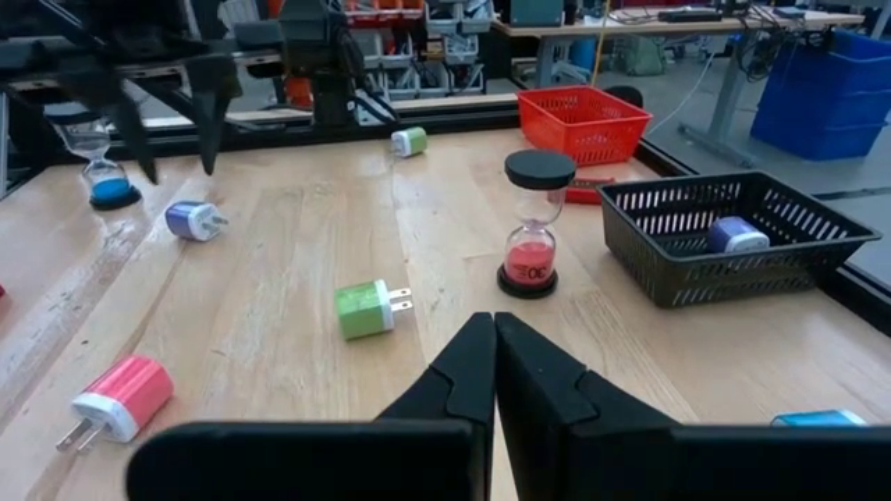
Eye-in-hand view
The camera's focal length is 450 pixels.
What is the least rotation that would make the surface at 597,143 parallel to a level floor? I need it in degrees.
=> about 85 deg
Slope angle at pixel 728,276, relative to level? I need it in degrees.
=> about 84 deg
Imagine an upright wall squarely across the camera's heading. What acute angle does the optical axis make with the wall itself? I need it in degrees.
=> about 56 deg
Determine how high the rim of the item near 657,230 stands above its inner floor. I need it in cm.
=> about 4.9 cm
